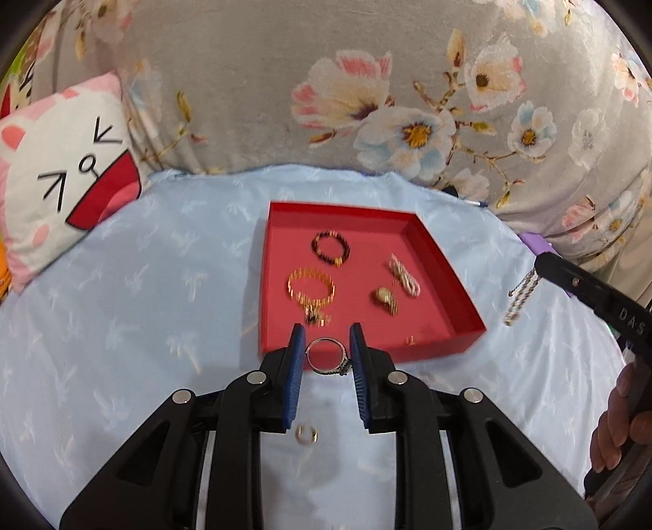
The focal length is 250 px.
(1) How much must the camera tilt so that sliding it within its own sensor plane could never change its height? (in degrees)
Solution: 48
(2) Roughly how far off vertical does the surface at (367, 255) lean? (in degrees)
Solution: 88
